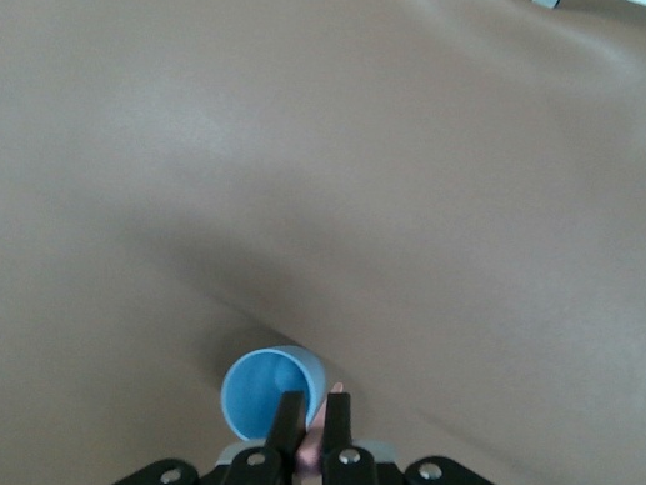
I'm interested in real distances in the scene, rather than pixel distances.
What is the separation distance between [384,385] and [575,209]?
25.2cm

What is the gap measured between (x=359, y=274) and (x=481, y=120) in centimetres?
19.6

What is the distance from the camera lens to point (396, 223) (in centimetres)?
48.3

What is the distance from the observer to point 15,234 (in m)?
0.565

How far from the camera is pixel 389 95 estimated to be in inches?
19.44

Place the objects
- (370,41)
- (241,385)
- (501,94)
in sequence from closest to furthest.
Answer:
(241,385) → (501,94) → (370,41)

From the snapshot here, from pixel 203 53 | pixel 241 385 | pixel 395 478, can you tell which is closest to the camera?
pixel 395 478

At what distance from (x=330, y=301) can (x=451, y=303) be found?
0.120 m

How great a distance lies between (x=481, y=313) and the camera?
1.510ft

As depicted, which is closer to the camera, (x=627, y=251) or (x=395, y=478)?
(x=395, y=478)

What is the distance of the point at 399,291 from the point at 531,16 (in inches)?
12.03

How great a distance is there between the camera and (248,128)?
521mm

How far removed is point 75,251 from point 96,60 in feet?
0.723

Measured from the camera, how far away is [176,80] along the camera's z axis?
21.35 inches

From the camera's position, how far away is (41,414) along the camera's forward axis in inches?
21.26

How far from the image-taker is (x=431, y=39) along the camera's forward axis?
1.605 ft

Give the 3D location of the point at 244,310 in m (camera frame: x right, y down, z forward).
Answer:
(-0.081, 0.070, 0.506)

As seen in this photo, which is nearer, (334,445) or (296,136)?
(334,445)

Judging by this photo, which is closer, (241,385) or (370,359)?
(241,385)

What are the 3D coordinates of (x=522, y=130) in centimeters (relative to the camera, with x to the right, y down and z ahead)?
(19.7, -11.0, 46.5)

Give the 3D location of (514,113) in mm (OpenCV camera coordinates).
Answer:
(190, -128, 468)

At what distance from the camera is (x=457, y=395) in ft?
1.506

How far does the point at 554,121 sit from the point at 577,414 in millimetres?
280
